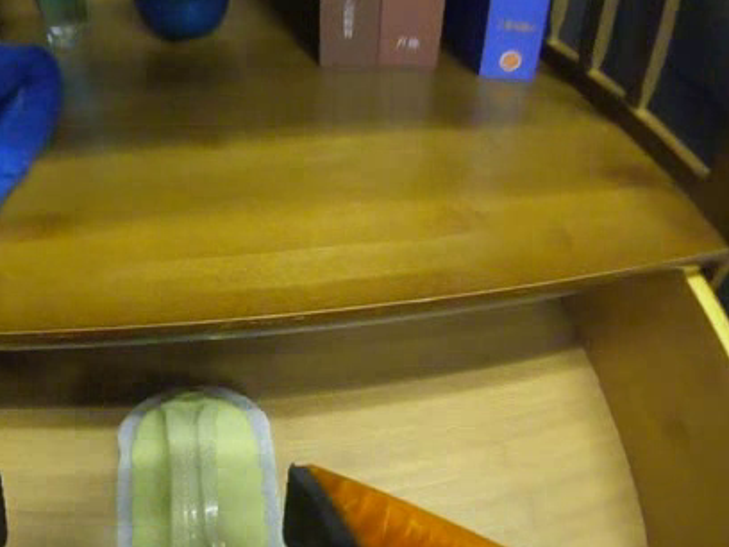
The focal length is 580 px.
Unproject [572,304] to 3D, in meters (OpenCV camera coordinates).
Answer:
(0.137, 0.023, 0.361)

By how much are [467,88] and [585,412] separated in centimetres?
22.1

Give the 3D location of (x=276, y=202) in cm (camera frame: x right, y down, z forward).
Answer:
(-3.5, -3.3, 23.5)

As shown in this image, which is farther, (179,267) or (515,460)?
(515,460)

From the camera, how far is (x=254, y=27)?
1.198 feet

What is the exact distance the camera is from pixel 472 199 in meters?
0.253

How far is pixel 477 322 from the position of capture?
0.354 metres

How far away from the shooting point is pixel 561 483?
28.8 cm

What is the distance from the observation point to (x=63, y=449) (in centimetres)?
25.5

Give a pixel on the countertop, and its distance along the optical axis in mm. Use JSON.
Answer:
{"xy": [311, 206], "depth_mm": 236}

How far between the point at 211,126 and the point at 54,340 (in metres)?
0.151

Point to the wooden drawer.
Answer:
(660, 422)

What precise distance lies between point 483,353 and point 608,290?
8.5 centimetres

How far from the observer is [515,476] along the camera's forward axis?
289mm

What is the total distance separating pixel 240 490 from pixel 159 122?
0.208 metres

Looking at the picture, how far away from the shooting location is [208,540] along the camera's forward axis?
0.742ft

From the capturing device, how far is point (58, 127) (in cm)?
26.1

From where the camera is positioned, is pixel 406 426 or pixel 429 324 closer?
pixel 406 426

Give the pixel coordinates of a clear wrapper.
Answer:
(199, 494)
